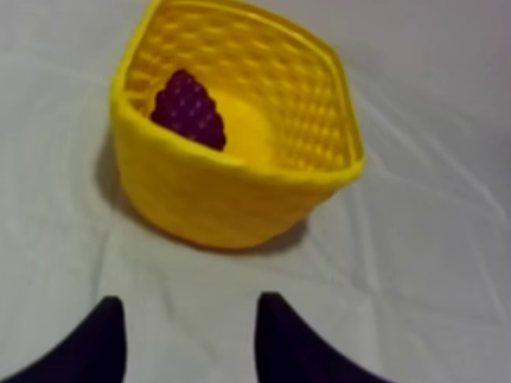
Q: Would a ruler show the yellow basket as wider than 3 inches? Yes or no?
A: Yes
